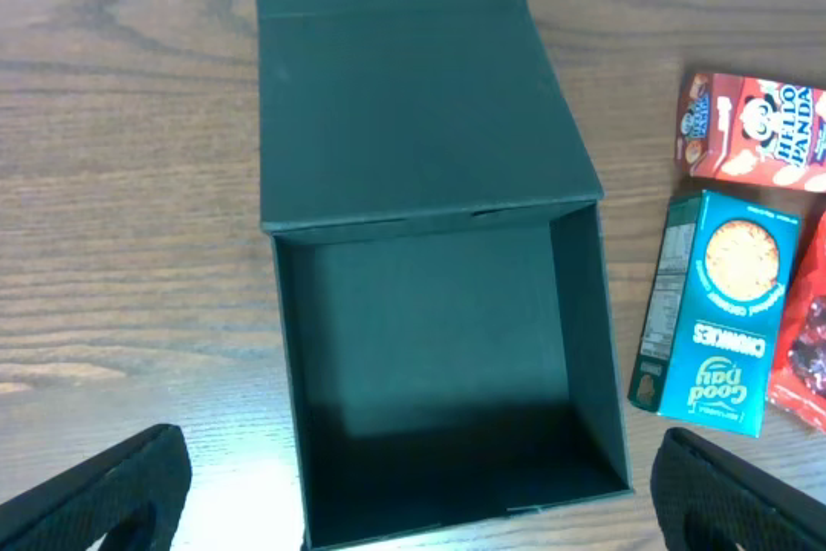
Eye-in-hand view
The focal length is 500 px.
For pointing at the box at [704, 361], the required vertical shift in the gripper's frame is down.
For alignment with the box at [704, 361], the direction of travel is right.
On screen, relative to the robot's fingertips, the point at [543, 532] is lower.
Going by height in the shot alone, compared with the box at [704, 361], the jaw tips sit lower.
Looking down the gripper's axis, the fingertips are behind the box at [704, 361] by 211 mm.
